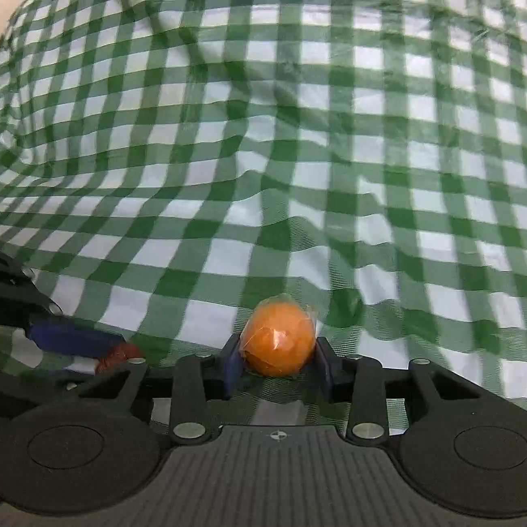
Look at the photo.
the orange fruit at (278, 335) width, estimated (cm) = 3.2
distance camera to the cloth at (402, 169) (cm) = 28.4
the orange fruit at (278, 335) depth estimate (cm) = 12.7
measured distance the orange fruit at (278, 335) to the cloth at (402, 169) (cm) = 24.2
